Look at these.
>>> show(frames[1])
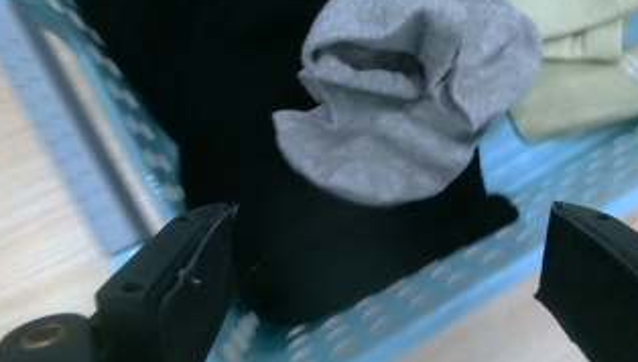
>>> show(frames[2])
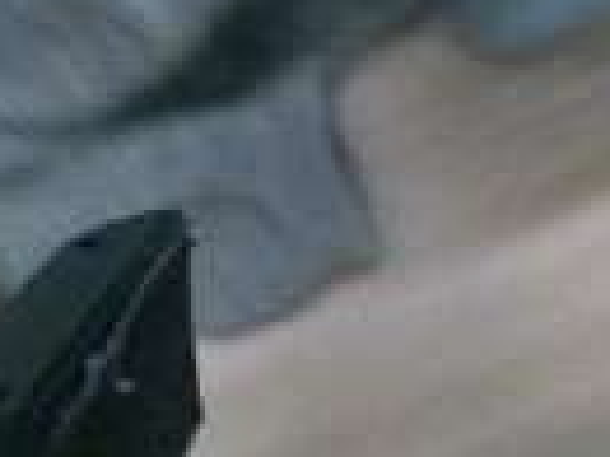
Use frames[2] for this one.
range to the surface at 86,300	8.3 centimeters.
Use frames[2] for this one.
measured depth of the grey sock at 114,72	14.5 centimeters.
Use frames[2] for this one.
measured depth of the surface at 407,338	16.7 centimeters.
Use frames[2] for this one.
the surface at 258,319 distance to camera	16.4 centimeters.
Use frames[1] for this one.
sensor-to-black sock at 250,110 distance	20.1 centimeters.
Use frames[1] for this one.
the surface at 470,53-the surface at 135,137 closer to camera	The surface at 135,137.
